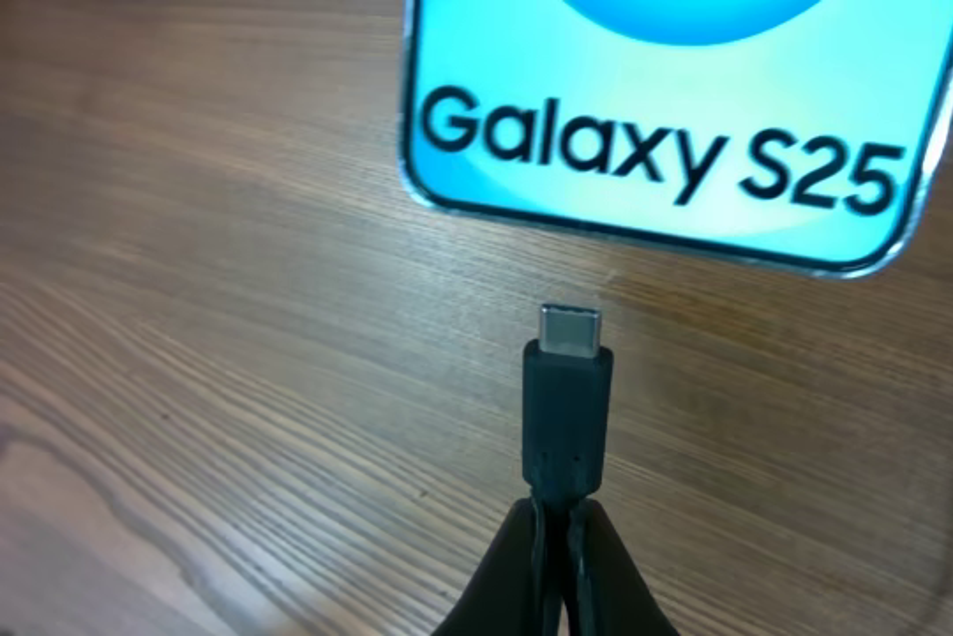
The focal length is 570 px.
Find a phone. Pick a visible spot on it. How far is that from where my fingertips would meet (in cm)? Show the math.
Where the fingertips would meet: pixel (557, 527), depth ≈ 9.5 cm
Phone: pixel (703, 126), depth ≈ 7.6 cm
Ahead = object depth - fingertip depth = 7.6 - 9.5 = -1.9 cm
Right of the fingertips ≈ 1.9 cm
Down from the fingertips ≈ -6.0 cm
Straight-line distance = sqrt(ahead^2 + right^2 + down^2) = sqrt((-1.9)^2 + 1.9^2 + (-6.0)^2) = 6.6 cm
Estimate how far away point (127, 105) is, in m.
0.456
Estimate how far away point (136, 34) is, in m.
0.471
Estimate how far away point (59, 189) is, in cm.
45.8
